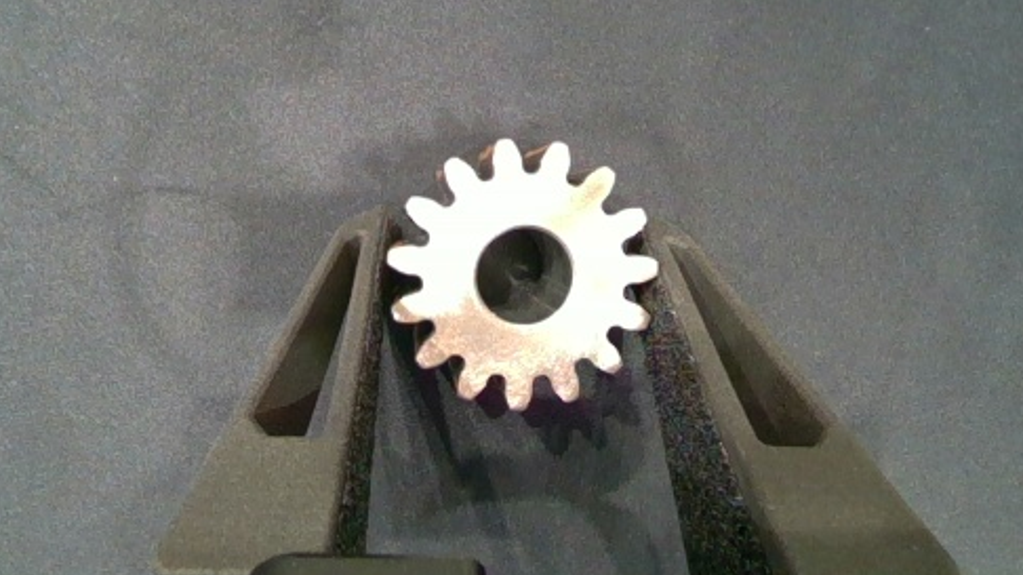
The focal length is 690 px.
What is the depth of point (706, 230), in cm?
13.4
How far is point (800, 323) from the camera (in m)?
0.14
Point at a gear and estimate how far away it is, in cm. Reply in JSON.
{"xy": [523, 266], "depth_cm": 12.3}
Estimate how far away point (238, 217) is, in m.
0.12
